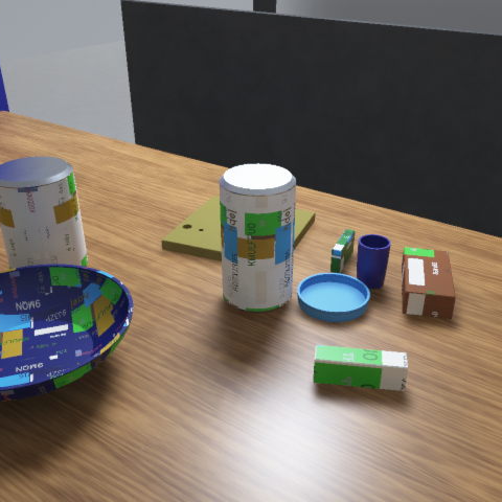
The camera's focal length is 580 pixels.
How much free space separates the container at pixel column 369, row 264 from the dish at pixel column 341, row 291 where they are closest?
approximately 0.7 centimetres
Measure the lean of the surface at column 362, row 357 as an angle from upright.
approximately 90°
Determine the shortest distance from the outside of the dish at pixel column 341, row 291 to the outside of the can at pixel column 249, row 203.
approximately 0.5 centimetres
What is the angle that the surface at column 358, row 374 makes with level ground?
approximately 90°
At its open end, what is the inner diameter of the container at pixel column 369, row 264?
approximately 2.7 centimetres
